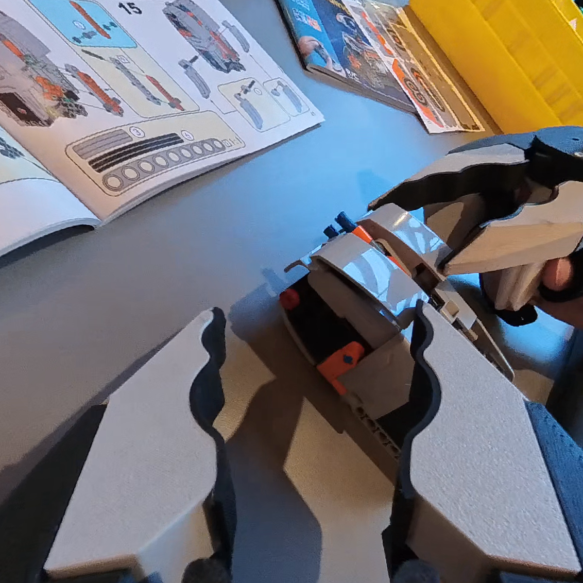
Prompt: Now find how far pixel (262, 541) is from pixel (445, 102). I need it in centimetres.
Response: 43.8 cm.

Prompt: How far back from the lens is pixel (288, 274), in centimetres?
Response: 20.5 cm.

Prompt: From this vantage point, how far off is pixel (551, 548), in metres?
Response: 0.055 m.

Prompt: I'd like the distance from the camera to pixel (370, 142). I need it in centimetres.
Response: 31.7 cm.

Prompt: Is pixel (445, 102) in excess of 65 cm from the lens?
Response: No.

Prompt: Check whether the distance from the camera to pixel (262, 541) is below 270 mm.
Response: Yes.

